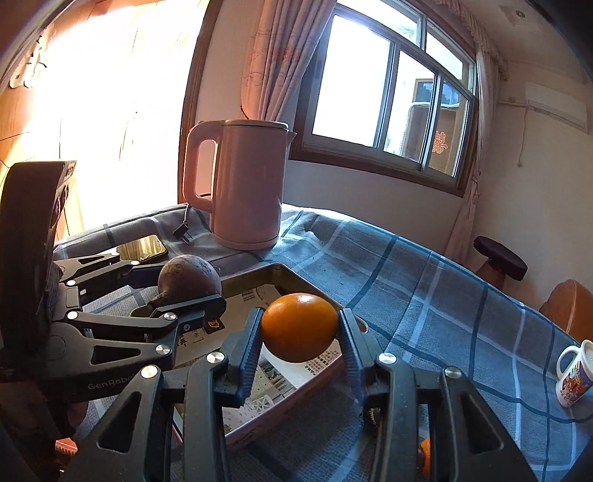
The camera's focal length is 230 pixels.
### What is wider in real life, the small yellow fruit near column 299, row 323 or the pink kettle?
The pink kettle

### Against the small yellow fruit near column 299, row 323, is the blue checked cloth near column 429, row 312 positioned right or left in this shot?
Right

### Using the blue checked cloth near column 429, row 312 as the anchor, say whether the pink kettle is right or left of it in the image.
Left

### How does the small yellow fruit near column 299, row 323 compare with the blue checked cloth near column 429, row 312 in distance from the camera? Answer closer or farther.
Closer

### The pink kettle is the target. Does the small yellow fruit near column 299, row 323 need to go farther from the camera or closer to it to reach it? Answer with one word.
Farther

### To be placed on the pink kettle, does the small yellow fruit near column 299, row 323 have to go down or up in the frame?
Up

